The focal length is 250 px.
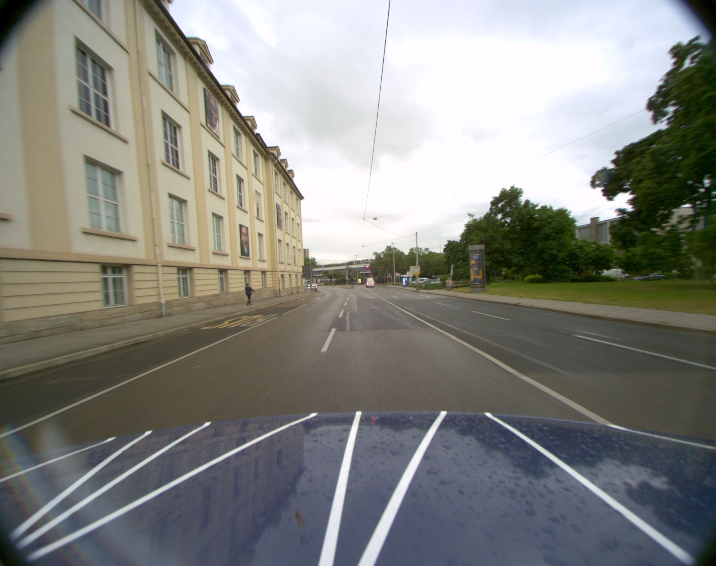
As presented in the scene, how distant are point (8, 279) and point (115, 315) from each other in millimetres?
3559

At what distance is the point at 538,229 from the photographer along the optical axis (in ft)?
106

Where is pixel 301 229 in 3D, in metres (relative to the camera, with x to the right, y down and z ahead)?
(-11.02, -10.72, 47.61)

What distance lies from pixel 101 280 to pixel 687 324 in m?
21.2

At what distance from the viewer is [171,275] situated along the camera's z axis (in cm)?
1455

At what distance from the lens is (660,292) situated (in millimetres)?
12991

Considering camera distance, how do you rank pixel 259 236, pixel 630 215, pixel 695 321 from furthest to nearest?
pixel 259 236
pixel 630 215
pixel 695 321

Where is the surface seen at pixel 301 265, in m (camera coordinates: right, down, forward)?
(-10.59, -3.72, 45.83)

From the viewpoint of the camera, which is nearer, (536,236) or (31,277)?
(31,277)

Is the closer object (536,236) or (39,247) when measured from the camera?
(39,247)

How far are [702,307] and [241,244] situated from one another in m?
28.1

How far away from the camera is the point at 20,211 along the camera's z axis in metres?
8.19

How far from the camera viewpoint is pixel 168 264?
1423 cm

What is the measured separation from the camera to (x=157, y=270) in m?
13.4

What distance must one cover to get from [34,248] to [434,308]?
16.4 metres

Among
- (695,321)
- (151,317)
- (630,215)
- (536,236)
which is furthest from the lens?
(536,236)

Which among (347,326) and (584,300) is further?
(584,300)

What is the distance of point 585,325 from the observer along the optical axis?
27.5ft

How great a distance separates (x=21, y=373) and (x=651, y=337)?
14864mm

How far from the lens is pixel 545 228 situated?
3173 centimetres

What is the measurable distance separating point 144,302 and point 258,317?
5.40m

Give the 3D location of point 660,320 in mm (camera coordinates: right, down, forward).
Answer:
(9790, 1123, 8185)

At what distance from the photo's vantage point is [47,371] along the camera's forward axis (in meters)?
5.69
